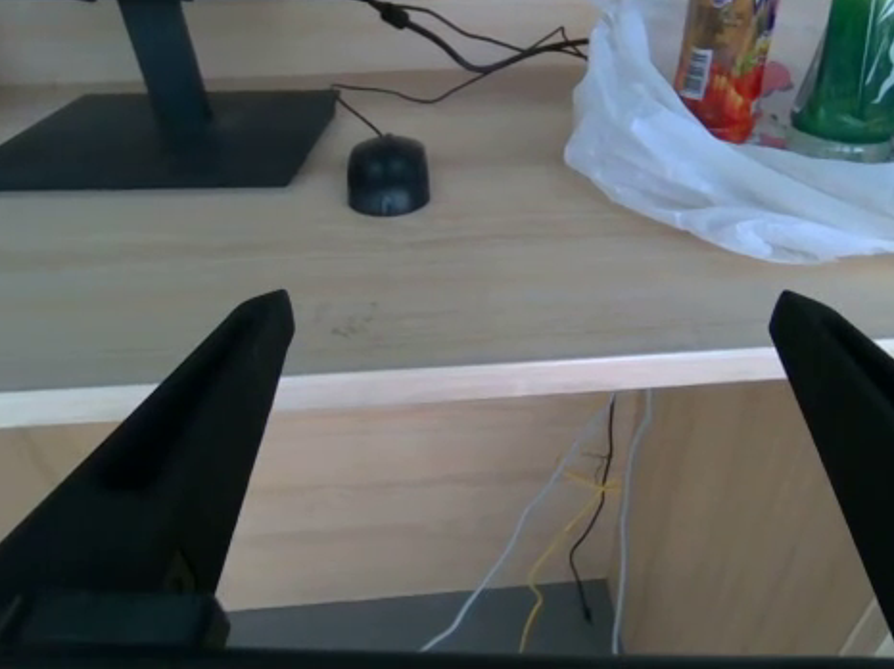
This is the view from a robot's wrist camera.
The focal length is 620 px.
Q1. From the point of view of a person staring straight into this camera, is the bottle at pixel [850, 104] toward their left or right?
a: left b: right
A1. a

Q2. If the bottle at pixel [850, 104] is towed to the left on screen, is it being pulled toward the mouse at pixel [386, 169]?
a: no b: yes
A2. b

